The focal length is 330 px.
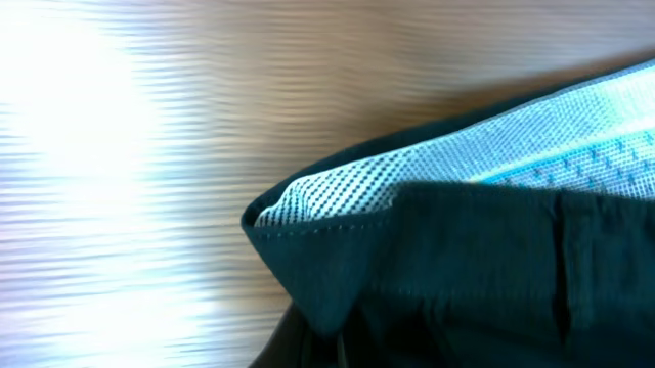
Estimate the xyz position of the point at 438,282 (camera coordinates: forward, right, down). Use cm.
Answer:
(11.0, 3.7, 3.2)

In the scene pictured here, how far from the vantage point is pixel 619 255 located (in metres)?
0.128

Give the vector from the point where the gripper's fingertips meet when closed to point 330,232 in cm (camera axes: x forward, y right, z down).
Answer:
(0.5, 0.2, -1.9)

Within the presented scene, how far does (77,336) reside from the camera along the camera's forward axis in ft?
0.335

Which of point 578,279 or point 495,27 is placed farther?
point 578,279

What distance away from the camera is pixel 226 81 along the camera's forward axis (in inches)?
3.69

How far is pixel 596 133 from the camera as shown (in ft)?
0.385

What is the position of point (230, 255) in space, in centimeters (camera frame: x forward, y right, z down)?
(10.2, -3.0, 2.2)

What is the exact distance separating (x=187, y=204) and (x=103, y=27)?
5.4cm

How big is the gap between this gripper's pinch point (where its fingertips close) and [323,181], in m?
0.035

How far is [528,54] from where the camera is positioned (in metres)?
0.103

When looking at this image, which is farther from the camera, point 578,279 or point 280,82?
point 578,279

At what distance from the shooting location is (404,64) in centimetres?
9.9

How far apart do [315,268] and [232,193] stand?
3.3 centimetres

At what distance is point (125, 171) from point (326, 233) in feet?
0.203

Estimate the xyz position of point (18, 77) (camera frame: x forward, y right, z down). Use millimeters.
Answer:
(90, -84, -29)

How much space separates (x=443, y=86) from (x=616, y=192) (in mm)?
87

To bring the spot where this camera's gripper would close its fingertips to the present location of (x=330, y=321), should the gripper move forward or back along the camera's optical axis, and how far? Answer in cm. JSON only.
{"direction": "back", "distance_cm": 2.3}

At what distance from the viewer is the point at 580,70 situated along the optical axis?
107mm

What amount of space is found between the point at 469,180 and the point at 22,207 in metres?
0.139

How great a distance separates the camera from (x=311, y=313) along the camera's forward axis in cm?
7.4

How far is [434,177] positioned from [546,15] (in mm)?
61

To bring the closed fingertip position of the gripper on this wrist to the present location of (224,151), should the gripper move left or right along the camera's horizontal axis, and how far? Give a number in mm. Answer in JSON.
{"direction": "left", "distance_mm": 29}

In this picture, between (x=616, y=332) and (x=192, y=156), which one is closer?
(x=192, y=156)

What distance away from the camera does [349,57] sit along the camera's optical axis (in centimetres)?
9.6
